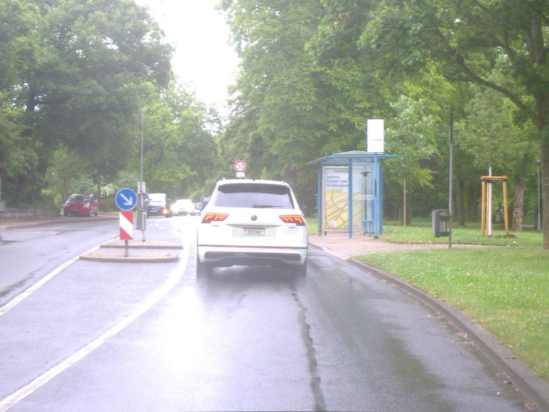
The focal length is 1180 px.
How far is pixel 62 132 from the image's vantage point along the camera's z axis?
245ft

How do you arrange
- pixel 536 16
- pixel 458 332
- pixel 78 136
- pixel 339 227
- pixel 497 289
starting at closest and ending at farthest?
pixel 458 332 → pixel 497 289 → pixel 536 16 → pixel 339 227 → pixel 78 136

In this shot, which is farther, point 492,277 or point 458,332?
point 492,277

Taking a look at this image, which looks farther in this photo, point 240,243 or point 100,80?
point 100,80

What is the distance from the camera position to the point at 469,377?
9618 millimetres

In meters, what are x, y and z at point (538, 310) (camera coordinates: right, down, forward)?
(3.10, 1.22, 13.83)

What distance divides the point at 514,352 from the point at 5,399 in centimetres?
464

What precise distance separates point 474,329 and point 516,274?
23.6ft

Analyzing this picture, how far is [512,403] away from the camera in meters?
8.70

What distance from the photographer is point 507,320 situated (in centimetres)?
1266

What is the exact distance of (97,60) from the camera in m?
67.4

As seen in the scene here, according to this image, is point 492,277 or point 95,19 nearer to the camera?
point 492,277

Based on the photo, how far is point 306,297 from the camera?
18.0 m

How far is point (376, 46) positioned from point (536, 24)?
304 cm

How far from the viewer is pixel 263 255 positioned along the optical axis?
1792 centimetres

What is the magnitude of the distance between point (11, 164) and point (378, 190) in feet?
81.2

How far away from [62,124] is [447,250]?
45.3m

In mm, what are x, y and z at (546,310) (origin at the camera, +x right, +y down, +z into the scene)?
(3190, 1220, 13780)

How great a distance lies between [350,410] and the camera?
802 cm

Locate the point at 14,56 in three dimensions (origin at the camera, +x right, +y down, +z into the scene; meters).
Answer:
(-6.96, -3.97, 31.45)

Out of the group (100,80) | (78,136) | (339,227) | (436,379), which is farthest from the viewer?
(78,136)

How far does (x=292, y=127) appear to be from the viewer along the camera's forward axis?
4801 cm

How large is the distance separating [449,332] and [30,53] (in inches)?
866
